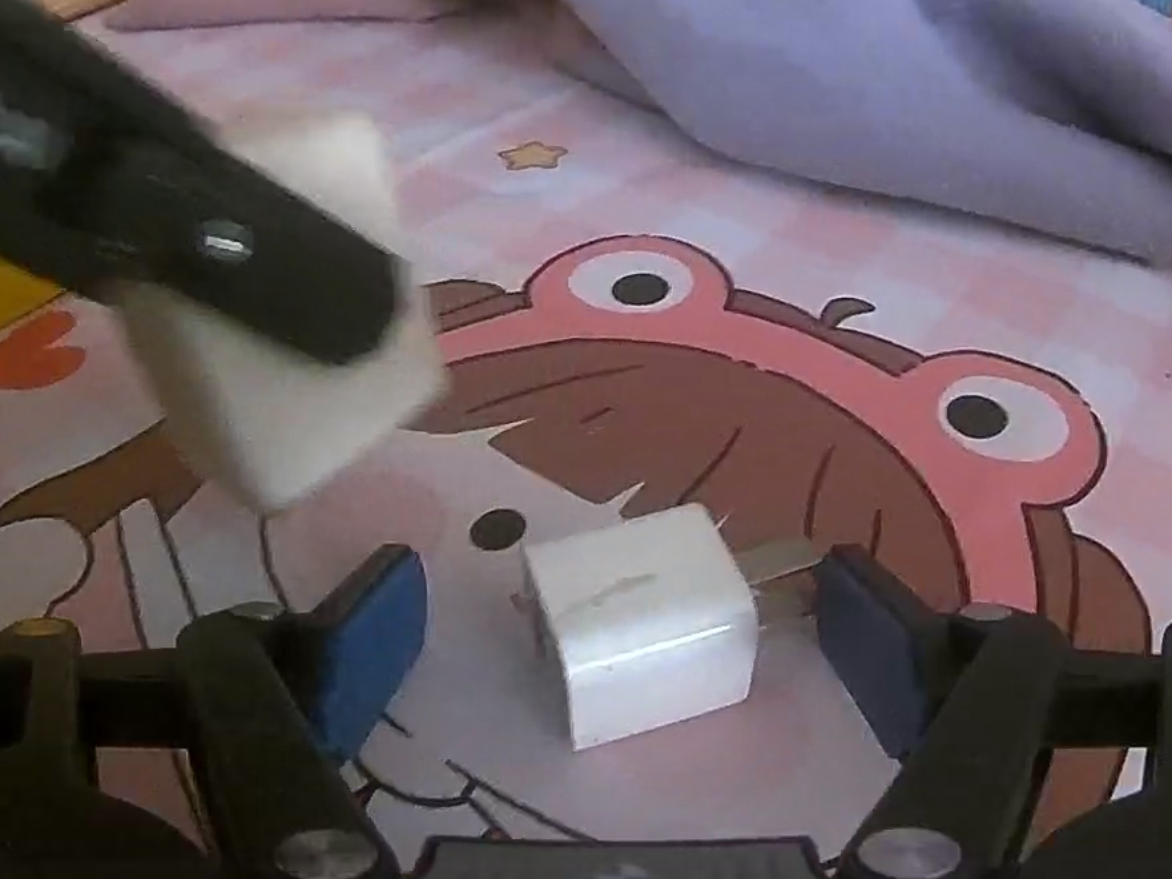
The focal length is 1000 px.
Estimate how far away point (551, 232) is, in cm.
26.4
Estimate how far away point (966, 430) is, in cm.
19.8
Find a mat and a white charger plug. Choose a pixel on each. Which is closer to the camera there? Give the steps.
Mat: at (1116, 378), depth ≈ 20.9 cm
White charger plug: at (644, 637), depth ≈ 13.0 cm
Compare the depths: 13.0 < 20.9
Answer: white charger plug
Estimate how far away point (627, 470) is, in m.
0.192
